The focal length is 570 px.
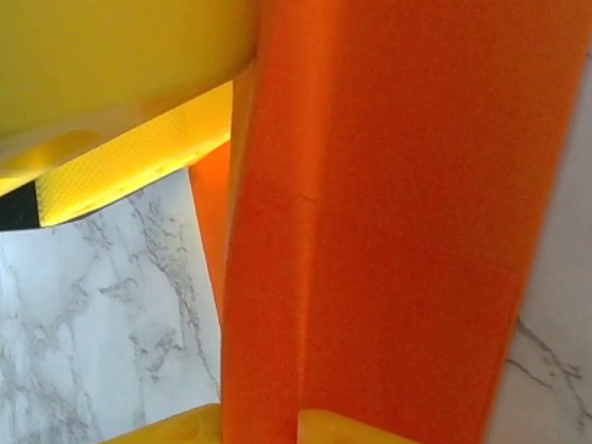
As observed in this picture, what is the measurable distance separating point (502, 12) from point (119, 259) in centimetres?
13.8

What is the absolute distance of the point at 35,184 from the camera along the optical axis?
127mm

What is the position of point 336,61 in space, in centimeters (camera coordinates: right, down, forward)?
(0.6, -2.6, 9.2)

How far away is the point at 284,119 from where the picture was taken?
9.4 cm

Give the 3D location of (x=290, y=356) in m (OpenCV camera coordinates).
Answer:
(-0.001, 0.023, 0.096)

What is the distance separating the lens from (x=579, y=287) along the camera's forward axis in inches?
2.90

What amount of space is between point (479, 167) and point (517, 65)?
1.5cm

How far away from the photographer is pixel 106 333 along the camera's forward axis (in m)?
0.183

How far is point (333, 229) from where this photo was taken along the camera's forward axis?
95 mm

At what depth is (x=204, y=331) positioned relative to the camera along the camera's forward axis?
139 mm

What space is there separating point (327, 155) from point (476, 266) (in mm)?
29

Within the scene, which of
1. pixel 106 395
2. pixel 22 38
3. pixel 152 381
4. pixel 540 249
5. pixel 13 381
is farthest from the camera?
pixel 13 381

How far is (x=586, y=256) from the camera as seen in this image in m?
0.073

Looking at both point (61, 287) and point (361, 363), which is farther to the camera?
point (61, 287)

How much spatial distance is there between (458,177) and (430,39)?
0.068ft

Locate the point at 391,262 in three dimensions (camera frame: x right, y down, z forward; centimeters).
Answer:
(1.5, 0.6, 9.1)

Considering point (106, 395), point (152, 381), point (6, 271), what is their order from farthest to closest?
point (6, 271) → point (106, 395) → point (152, 381)

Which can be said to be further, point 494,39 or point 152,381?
point 152,381

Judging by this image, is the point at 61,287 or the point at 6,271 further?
the point at 6,271

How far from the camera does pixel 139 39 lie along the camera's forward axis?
0.061 meters

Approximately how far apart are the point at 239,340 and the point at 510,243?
44 mm

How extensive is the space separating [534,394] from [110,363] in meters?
0.139

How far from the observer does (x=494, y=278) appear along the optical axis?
8.1cm
